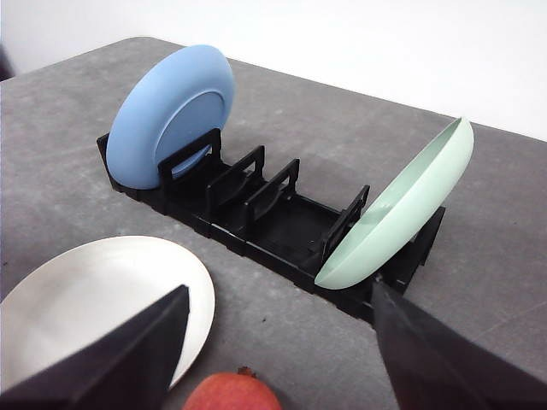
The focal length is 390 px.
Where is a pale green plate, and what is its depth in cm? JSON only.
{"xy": [402, 209], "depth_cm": 26.7}
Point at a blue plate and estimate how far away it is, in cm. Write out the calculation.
Location: (183, 97)
Endpoints: (108, 168), (227, 61)
Size in the image = √((227 - 108)² + (168 - 61)²) = 160 px
True size ≈ 17.8 cm
Depth = focal length × true size / size in the image = 390 × 17.8 / 160 = 43.4 cm
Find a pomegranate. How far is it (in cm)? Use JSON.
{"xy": [238, 390], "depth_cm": 26.1}
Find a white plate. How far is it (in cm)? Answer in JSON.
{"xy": [84, 292], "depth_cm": 40.2}
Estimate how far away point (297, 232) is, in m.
0.466
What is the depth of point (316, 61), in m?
0.781
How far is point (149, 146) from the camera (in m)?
0.413
